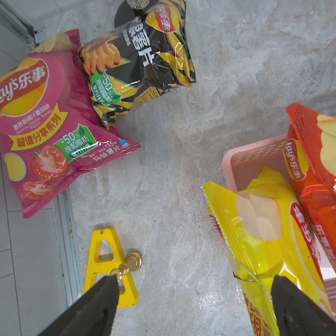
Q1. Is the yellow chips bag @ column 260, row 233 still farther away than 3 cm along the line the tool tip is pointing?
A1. yes

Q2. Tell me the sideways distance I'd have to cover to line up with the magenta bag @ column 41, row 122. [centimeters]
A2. left: 22.7 cm

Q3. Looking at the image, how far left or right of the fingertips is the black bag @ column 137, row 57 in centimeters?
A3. left: 8.4 cm

